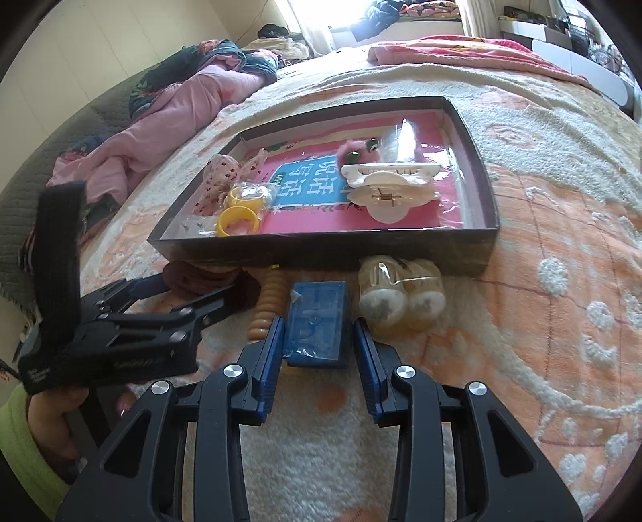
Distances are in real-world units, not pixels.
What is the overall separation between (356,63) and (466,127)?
30.01 inches

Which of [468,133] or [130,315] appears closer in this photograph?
[130,315]

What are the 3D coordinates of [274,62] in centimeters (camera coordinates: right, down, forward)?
(-23.4, -106.4, 97.1)

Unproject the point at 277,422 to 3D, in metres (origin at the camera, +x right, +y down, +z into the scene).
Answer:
(-0.021, 0.083, 0.108)

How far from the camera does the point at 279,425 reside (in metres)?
0.106

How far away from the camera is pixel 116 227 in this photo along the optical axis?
0.459 metres

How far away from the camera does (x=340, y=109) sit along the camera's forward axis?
0.272 meters

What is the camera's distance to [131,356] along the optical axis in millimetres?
88

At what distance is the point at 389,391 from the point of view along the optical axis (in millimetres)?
69

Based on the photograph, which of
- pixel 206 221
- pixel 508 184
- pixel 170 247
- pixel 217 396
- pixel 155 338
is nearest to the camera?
pixel 217 396

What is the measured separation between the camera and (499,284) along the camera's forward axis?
114 millimetres

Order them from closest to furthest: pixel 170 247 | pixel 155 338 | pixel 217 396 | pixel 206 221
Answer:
pixel 217 396
pixel 155 338
pixel 170 247
pixel 206 221

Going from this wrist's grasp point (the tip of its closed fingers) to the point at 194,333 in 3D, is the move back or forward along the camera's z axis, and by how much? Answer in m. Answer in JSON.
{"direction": "back", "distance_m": 0.023}

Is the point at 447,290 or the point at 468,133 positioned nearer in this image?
the point at 447,290

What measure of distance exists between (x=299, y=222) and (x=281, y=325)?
110 millimetres

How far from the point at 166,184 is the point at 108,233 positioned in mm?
212

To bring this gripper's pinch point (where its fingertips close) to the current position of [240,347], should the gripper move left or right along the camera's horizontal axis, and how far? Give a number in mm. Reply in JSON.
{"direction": "left", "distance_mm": 51}

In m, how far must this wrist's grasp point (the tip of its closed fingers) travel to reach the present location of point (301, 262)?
0.051

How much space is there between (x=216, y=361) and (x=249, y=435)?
0.055m

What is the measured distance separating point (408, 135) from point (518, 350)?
19.3cm

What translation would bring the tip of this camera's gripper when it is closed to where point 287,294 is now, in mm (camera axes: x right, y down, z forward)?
(-21, -17, 29)

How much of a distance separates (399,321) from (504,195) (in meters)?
0.139

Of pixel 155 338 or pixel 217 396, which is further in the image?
pixel 155 338

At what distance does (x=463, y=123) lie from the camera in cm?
16.4

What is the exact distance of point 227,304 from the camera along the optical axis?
0.141 metres

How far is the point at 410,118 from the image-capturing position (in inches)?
9.67

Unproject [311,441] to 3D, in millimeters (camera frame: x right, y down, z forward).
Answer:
(-3, 87, 98)
